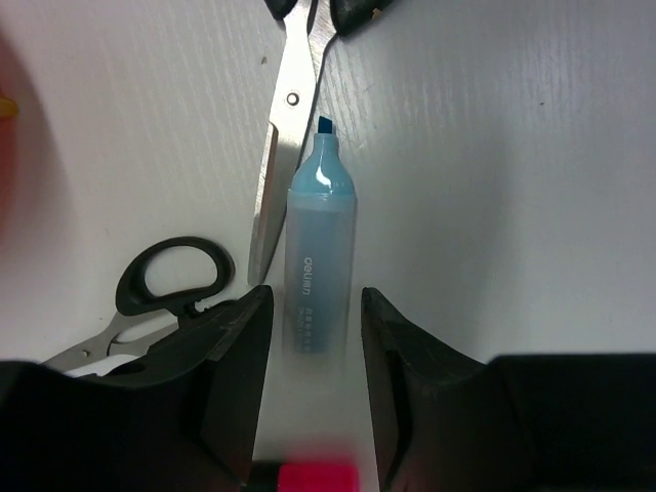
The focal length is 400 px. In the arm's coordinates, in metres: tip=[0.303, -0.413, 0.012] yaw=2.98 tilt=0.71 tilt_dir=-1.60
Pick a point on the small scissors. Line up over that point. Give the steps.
Small scissors: pixel (137, 304)
Where the gripper would land: (315, 295)
Offset right in the picture ≈ -0.073 m
Offset up in the picture ≈ -0.007 m
Picture right, in the arm's axes = (cos(yaw), sin(yaw)) = (cos(2.98), sin(2.98)) = (-0.987, 0.161)
Picture up, in the arm's axes = (-sin(yaw), cos(yaw)) = (-0.161, -0.987)
Move = offset right · picture right + offset up · picture up = -0.073 · (-0.987, 0.161) + (-0.007) · (-0.161, -0.987) = (0.073, -0.005) m
Target = tip + move = (0.303, -0.413) + (0.073, -0.005) = (0.376, -0.418) m
Length of the move = √(0.073² + (-0.005)²) = 0.073 m
Already lined up (within 0.02 m)? 0.073 ≥ 0.02, so no
